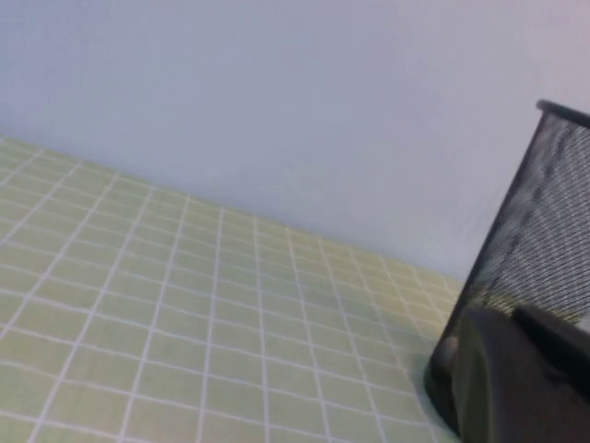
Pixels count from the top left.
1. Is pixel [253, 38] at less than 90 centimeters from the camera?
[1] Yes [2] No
1
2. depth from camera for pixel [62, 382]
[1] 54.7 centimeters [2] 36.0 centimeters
2
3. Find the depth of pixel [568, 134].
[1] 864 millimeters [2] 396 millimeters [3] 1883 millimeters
2
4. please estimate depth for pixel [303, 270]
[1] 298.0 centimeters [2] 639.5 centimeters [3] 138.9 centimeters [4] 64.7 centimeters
4
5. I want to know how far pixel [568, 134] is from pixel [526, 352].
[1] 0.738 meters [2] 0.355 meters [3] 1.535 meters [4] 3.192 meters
2
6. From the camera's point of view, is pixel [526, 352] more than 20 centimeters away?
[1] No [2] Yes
1
